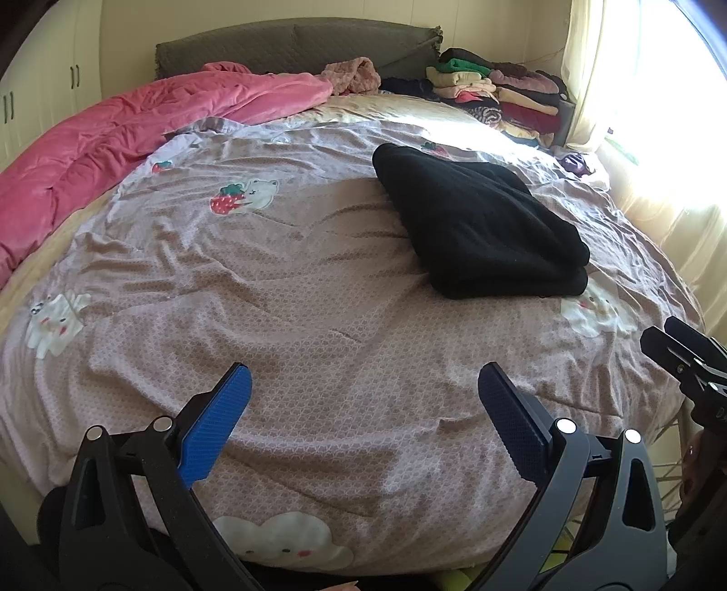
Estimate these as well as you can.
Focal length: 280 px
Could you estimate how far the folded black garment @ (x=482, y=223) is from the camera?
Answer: 22.5 cm
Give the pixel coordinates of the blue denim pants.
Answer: I don't see the blue denim pants anywhere in the frame.
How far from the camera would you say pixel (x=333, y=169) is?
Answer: 40.1 cm
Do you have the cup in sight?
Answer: nope
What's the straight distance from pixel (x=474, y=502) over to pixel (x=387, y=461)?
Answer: 6.1 cm
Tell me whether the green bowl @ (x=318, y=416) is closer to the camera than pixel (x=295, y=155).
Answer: I don't see the green bowl anywhere in the frame.
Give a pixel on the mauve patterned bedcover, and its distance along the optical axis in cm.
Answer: (x=318, y=318), 19.9 cm
